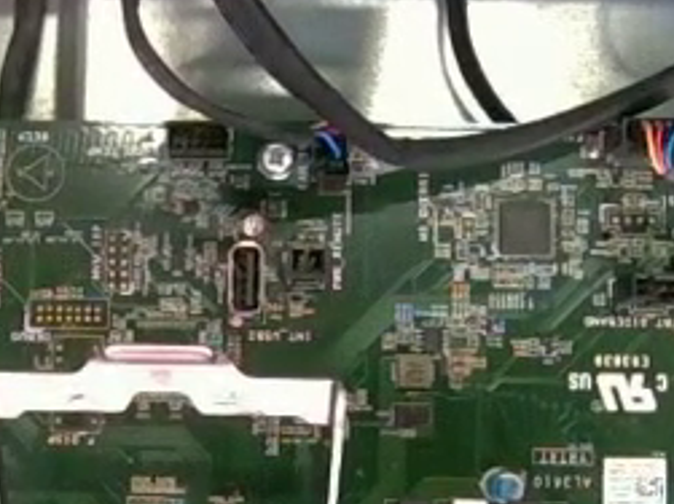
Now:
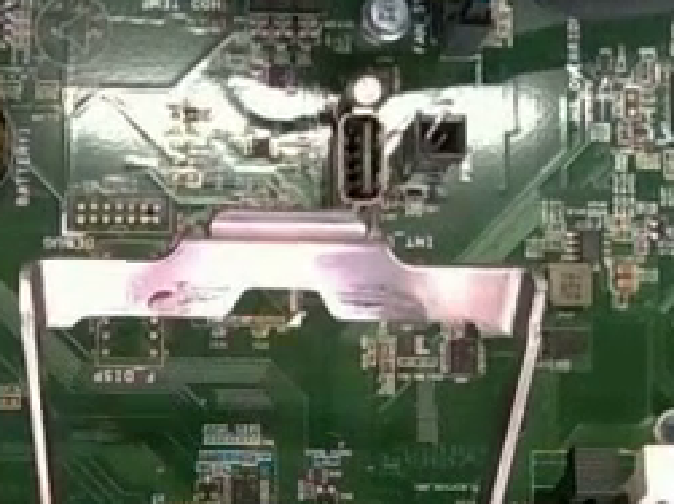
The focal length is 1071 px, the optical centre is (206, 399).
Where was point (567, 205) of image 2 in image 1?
[416, 307]
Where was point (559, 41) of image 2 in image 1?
[412, 179]
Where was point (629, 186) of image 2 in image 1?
[465, 292]
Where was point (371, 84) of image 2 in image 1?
[256, 220]
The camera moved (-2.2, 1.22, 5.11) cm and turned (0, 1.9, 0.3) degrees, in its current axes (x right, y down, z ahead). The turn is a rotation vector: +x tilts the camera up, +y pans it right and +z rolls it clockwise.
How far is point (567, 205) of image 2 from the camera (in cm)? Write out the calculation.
In image 1: (416, 307)
Lens distortion: small
Corrected for the turn = (416, 307) rotated by (0, -1.9, -0.3) degrees = (379, 307)
Disparity in x = 379 − 567 = -188 px
Pixels from centre = 379 − 206 = 173 px
Depth = (focal length × move right − pixels from centre × move ahead) / disparity = (1071 × (-2.2) − 173 × 5.11) / (-188) = (-2356.2 − 884.03) / (-188) = -3240.23 / (-188) = 17.2 cm
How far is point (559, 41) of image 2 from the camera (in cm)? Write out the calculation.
In image 1: (412, 179)
Lens distortion: small
Corrected for the turn = (412, 179) rotated by (0, -1.9, -0.3) degrees = (374, 179)
Disparity in x = 374 − 559 = -185 px
Pixels from centre = 374 − 206 = 168 px
Depth = (focal length × move right − pixels from centre × move ahead) / disparity = (1071 × (-2.2) − 168 × 5.11) / (-185) = (-2356.2 − 858.48) / (-185) = -3214.68 / (-185) = 17.4 cm
